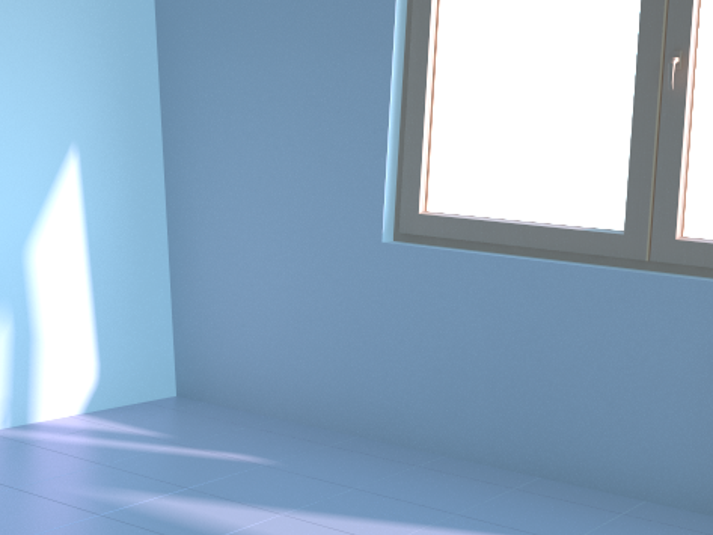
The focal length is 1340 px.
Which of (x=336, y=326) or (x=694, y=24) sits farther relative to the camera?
(x=336, y=326)

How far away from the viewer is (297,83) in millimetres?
4928

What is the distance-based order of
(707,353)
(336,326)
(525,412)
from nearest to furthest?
1. (707,353)
2. (525,412)
3. (336,326)

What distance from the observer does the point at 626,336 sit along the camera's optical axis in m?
4.32

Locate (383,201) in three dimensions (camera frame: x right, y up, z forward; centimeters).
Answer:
(9, 24, 476)

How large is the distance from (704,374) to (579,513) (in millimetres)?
568

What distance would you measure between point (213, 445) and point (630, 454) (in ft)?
4.51

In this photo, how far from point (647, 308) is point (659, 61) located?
77cm

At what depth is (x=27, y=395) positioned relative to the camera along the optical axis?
15.4 feet

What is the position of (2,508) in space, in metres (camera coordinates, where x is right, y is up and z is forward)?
(-1.00, -0.68, 3.73)

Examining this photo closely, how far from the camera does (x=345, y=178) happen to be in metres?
4.84

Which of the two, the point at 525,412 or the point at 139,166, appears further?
the point at 139,166

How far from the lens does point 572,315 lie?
4.42m

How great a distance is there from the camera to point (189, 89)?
521cm

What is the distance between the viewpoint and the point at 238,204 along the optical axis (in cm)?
511

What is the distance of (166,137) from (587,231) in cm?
177

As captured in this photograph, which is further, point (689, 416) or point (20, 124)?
point (20, 124)

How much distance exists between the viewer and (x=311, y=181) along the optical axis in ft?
16.2

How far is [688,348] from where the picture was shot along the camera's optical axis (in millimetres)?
4223

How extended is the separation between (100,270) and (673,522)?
7.23 ft

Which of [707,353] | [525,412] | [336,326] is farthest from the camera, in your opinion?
[336,326]

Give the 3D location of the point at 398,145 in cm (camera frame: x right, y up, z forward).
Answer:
(15, 44, 480)

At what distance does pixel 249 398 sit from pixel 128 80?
132 centimetres
